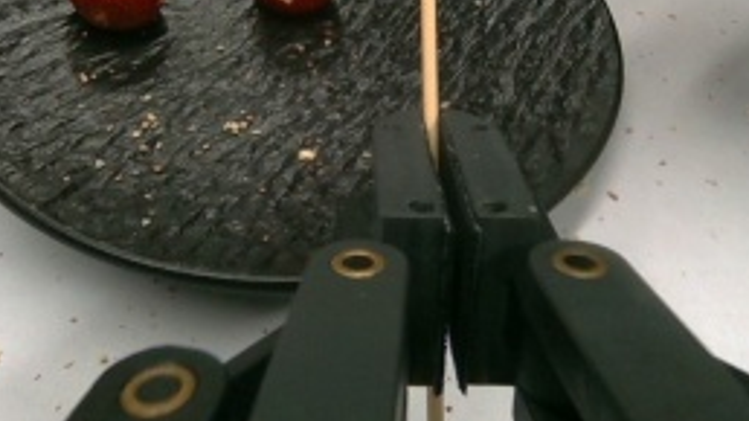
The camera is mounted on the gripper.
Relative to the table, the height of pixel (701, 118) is 0.000 m.
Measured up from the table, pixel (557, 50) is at 0.017 m.
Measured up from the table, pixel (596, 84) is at 0.021 m.
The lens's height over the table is 0.146 m.
